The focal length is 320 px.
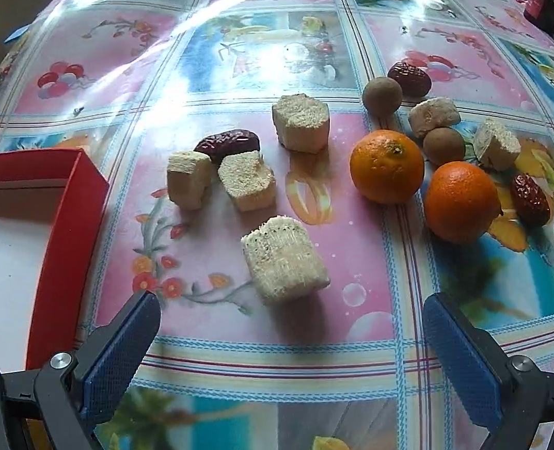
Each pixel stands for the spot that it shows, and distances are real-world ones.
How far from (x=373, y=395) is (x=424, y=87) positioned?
0.170m

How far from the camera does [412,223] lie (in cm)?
13.7

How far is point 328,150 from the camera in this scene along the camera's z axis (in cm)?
15.9

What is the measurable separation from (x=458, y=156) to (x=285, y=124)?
88 millimetres

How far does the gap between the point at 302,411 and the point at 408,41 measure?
26.3 cm

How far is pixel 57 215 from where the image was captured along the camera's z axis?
0.106 metres

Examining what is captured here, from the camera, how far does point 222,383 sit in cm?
10.9

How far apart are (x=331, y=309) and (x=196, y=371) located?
0.058m

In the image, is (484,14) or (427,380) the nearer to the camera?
(427,380)

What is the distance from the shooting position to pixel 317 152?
15.8 centimetres

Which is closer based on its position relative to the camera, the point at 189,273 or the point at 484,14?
the point at 189,273

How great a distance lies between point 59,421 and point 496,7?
21.46 inches

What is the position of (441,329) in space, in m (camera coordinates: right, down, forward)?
(0.055, 0.036, 0.094)

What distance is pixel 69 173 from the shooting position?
0.136 metres

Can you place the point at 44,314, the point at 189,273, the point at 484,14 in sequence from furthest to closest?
1. the point at 484,14
2. the point at 189,273
3. the point at 44,314

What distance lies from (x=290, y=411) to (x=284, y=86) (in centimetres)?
17.5

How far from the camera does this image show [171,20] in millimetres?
242

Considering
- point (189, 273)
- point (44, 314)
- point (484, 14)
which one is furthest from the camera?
point (484, 14)

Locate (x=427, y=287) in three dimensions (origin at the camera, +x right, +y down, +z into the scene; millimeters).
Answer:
(63, 27, 122)

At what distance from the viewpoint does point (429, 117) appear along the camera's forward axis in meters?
0.144

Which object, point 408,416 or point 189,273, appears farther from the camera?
point 189,273

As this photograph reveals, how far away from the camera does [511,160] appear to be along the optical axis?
0.456 feet

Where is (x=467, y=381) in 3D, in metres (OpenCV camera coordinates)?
(0.055, 0.047, 0.072)
